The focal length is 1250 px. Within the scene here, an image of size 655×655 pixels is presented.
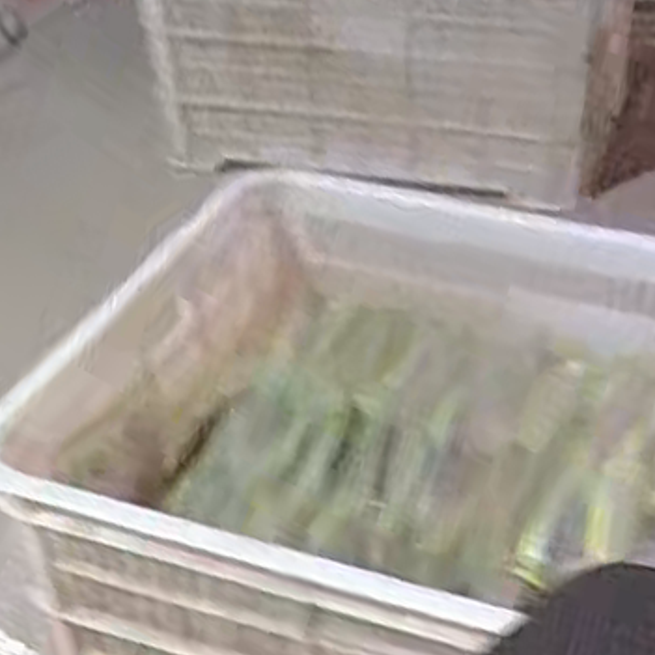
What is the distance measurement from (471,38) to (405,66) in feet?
0.271

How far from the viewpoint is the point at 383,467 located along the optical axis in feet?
3.002

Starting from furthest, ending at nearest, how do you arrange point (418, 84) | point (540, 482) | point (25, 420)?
point (418, 84)
point (540, 482)
point (25, 420)

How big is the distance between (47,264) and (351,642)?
3.970ft

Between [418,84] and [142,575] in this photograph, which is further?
[418,84]

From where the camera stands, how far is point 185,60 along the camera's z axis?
1.582m

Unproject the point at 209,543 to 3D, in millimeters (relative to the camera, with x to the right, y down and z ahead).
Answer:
(-67, 124, 717)

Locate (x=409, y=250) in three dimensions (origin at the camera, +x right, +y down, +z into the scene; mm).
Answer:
(67, -62, 1023)

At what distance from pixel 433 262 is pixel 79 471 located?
1.128 ft

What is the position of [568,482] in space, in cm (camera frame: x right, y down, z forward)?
(17.7, 11.4, 90.5)

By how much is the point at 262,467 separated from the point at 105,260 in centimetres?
97.8

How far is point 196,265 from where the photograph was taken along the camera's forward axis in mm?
1079

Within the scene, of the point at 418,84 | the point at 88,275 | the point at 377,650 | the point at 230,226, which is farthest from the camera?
the point at 88,275

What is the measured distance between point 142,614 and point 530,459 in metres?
0.301

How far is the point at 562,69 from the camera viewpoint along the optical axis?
1464mm

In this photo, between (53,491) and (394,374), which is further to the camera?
(394,374)

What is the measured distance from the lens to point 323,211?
1.029 meters

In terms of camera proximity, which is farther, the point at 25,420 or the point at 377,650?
the point at 25,420

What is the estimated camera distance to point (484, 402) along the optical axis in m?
0.938

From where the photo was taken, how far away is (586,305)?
98.0 cm

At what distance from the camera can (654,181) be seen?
167.0cm

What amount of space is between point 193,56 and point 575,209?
513 mm

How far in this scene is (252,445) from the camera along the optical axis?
0.897 metres
